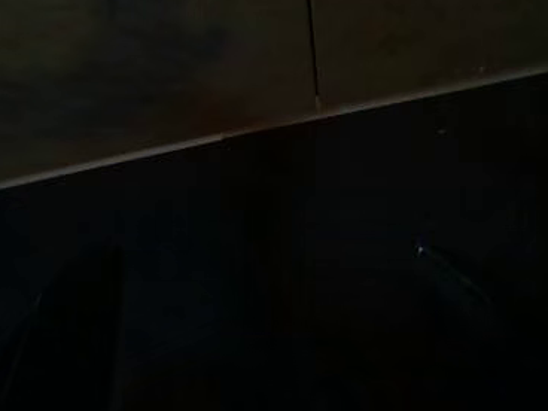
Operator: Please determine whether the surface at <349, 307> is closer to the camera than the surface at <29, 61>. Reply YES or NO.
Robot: NO.
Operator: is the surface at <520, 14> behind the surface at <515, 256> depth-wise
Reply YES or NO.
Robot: NO.
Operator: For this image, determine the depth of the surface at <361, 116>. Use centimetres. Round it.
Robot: ~72 centimeters.
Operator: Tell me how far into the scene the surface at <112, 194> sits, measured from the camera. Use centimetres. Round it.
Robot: ~74 centimeters.
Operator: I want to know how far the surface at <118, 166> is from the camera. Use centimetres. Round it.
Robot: ~75 centimeters.
